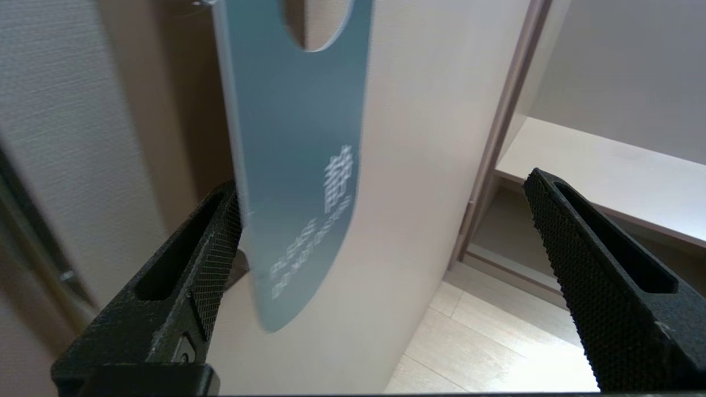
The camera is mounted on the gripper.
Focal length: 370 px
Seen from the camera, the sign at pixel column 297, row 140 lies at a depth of 144 mm.
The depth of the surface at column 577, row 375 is 1044 mm.
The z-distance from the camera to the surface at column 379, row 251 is 497 mm.
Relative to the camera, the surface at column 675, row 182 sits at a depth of 1132 mm.
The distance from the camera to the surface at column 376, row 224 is 445 mm.
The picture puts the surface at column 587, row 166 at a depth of 1172 mm.
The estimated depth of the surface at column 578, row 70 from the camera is 1312 mm.
